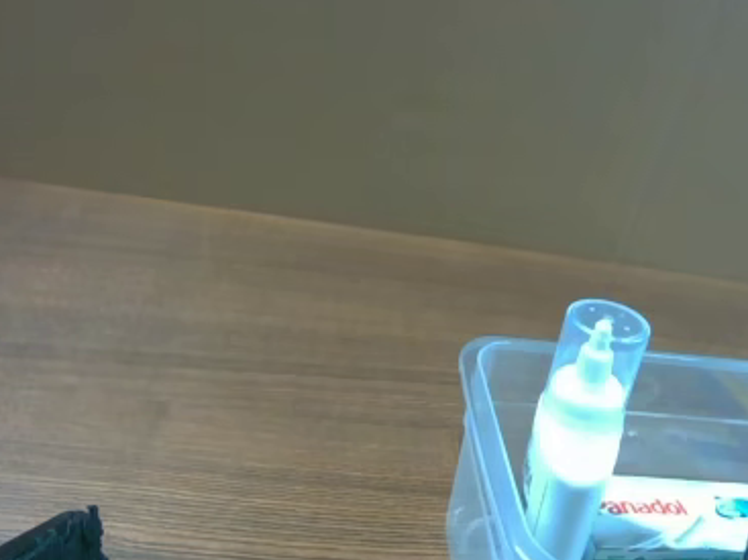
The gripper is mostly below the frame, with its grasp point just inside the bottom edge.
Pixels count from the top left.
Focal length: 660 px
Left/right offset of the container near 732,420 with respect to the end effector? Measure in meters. Best guess: 0.155 meters to the right.
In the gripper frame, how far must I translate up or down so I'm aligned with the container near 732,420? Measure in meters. Shift 0.125 meters down.
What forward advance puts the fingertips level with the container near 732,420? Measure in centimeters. 20.6 centimeters.
